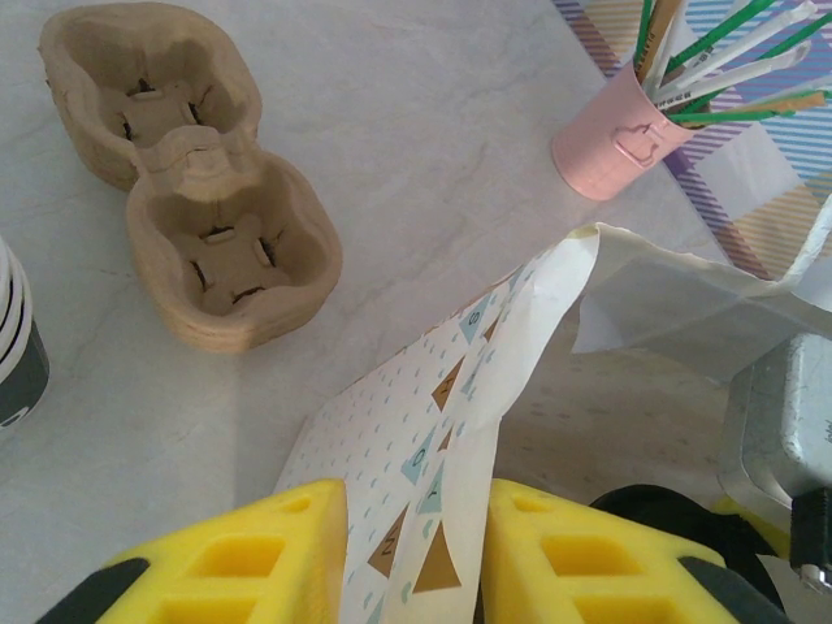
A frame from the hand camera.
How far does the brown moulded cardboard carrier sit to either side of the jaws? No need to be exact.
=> 4 inches left.
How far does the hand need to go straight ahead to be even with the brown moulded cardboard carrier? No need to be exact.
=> 9 inches.
